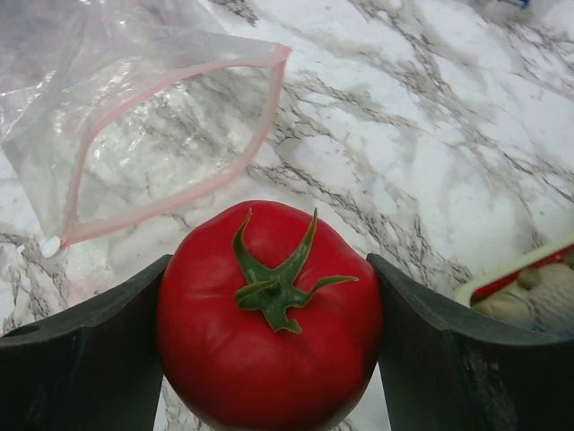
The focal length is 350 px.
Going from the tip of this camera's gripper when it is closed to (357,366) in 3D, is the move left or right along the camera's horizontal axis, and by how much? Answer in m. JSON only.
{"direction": "right", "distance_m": 0.025}

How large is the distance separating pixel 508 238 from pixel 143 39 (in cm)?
40.4

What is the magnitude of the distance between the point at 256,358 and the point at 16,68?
16.69 inches

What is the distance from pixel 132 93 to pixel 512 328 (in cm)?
36.9

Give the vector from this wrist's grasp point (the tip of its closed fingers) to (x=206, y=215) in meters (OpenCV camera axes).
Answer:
(-0.067, -0.021, 0.162)

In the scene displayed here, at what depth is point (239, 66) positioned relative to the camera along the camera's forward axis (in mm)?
355

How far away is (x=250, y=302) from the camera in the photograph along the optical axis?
93 millimetres

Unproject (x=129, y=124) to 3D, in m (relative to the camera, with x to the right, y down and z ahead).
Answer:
(-0.154, -0.089, 0.336)

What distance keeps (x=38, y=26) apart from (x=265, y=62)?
248 millimetres

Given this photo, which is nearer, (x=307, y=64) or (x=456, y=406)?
(x=456, y=406)

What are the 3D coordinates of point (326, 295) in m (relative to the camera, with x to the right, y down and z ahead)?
(0.011, 0.022, 0.101)

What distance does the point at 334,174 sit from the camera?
321 millimetres

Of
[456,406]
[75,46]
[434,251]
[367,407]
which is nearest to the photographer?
[456,406]

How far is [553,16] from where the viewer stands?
14.66 inches

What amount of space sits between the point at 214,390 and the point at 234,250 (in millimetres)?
37

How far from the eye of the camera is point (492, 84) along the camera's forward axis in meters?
0.349

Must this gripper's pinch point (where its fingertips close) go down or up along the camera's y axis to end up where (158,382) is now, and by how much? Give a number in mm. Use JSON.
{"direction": "down", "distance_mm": 38}

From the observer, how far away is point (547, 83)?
0.349 metres

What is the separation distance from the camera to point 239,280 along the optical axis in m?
0.099

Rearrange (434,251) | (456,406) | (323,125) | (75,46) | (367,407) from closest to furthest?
(456,406) < (367,407) < (434,251) < (323,125) < (75,46)

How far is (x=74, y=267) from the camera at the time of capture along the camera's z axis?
29.8 cm

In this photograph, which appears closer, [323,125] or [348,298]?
[348,298]

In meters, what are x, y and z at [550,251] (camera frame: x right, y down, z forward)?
(0.183, 0.024, 0.244)

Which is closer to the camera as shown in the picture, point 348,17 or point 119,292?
point 119,292

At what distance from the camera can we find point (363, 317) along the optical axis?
10.4 centimetres

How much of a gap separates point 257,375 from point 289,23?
0.374m

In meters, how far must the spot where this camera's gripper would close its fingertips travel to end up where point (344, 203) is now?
0.176
